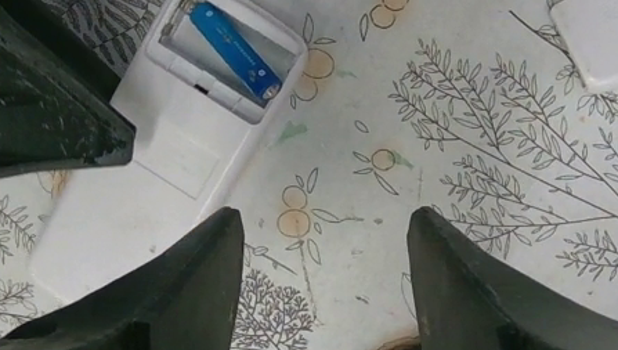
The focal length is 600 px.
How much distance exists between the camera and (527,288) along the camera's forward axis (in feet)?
0.308

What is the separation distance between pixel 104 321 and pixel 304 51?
14.8cm

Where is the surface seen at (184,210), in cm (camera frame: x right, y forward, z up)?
(-4.5, 21.7, -1.3)

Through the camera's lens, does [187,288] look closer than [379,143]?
Yes

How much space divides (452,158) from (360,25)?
0.059 metres

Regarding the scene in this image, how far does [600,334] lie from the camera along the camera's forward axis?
0.237 ft

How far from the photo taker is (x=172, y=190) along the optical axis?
217 mm

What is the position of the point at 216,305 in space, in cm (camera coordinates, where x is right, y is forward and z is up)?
(-1.8, 11.9, -2.5)

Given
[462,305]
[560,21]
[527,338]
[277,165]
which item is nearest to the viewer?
[527,338]

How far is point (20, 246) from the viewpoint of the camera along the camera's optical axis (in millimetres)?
251

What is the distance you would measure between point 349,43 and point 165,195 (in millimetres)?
86

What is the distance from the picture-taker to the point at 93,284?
22.6 centimetres

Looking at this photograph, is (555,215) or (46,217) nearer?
(555,215)

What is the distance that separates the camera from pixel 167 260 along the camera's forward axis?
0.109 meters

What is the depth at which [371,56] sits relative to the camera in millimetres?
215

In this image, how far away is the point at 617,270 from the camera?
215mm

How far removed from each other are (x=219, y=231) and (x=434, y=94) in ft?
0.383

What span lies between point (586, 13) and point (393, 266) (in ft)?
0.371

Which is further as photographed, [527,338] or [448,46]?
[448,46]

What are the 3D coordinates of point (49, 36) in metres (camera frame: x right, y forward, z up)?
(-0.088, 0.202, 0.047)

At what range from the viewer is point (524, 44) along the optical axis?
8.12 inches

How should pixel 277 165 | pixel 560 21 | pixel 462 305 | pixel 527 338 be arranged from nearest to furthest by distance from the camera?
pixel 527 338 < pixel 462 305 < pixel 560 21 < pixel 277 165

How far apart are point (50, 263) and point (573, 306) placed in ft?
0.650
